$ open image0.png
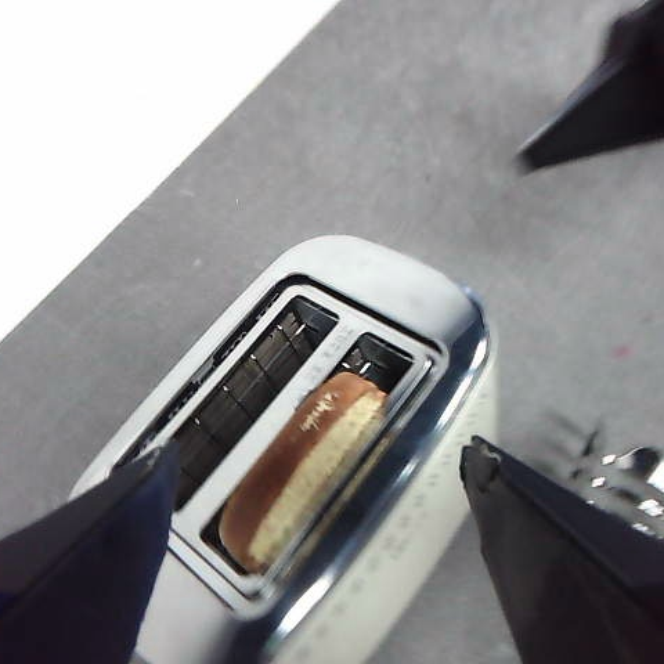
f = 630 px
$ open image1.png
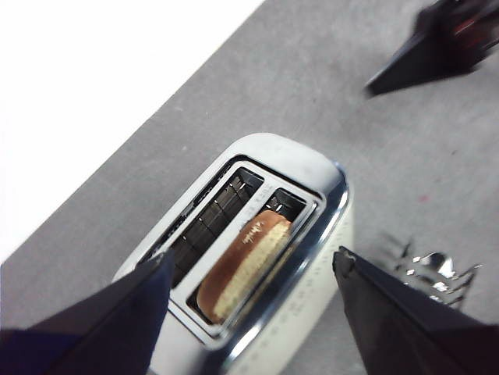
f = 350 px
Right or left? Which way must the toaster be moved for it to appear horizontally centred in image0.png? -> left
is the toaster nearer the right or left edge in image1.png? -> right
